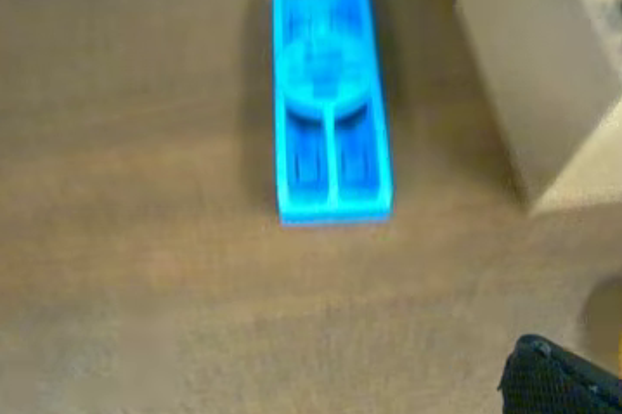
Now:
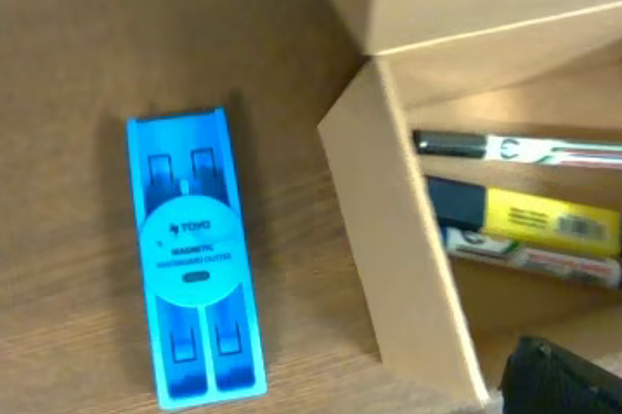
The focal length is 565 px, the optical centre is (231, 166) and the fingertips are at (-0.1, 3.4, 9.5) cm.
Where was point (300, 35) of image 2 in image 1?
out of view
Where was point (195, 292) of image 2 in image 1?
[323, 103]
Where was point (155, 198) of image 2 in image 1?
[293, 35]
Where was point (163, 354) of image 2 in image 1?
[287, 159]
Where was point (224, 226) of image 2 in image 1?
[356, 54]
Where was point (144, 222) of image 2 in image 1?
[281, 50]
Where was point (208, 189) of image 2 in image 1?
[344, 32]
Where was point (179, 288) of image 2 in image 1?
[308, 100]
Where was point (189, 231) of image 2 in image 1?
[323, 59]
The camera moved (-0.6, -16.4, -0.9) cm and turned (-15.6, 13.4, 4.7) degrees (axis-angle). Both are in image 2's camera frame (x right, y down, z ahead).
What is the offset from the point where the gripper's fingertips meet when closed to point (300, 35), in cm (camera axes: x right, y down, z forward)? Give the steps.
Match in image 1: out of view, so can't triangulate
Depth ≈ 32.3 cm
Right of the camera = (x − centre x) × depth / focal length = (300 − 231) × 32.3 / 565 = 3.9 cm
Down from the camera = (y − centre y) × depth / focal length = (35 − 166) × 32.3 / 565 = -7.5 cm
From the fingertips = (right, down, depth) − fingertips = (3.9, -7.5, 32.3) − (-0.1, 3.4, 9.5) = (4.0, -10.9, 22.8) cm
If I closed now, would that point be between the fingertips? no
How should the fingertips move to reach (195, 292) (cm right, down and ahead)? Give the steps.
Match in image 1: (323, 103)
Lens distortion: small
Corrected for the turn = (323, 103) rotated by (15.6, -13.4, -4.7) degrees = (179, -63)
Parallax in y = -63 − 292 = -355 px
Pixels from centre = -63 − 166 = -229 px
Depth = (focal length × move down − pixels from centre × move ahead) / parallax = (565 × (-16.4) − (-229) × (-0.9)) / (-355) = (-9266 − 206.1) / (-355) = -9472.1 / (-355) = 26.7 cm
Right of the camera = (x − centre x) × depth / focal length = (195 − 231) × 26.7 / 565 = -1.7 cm
Down from the camera = (y − centre y) × depth / focal length = (292 − 166) × 26.7 / 565 = 6.0 cm
From the fingertips = (right, down, depth) − fingertips = (-1.7, 6.0, 26.7) − (-0.1, 3.4, 9.5) = (-1.6, 2.6, 17.2) cm
If I closed now, would that point be between the fingertips? no
